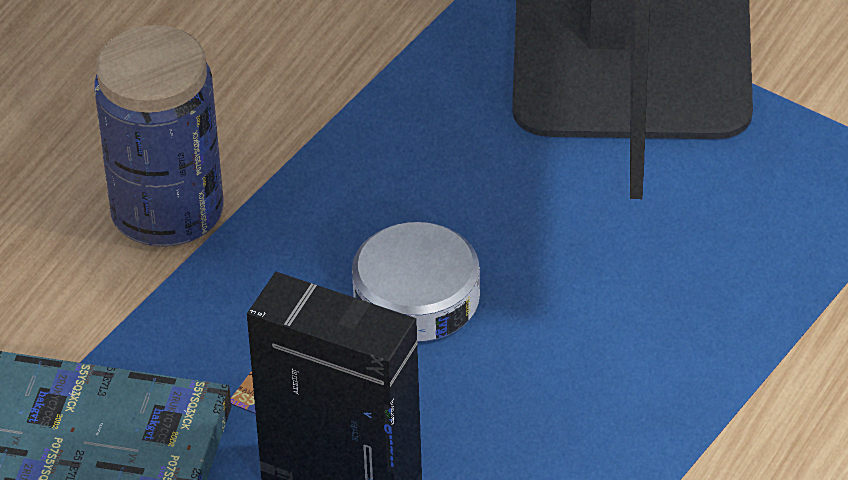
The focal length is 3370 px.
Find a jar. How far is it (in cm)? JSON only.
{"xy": [159, 136], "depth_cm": 222.8}
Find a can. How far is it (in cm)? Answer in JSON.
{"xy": [420, 276], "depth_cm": 223.8}
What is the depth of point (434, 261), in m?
2.247
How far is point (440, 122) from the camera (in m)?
2.389
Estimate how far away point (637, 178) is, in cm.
213.6
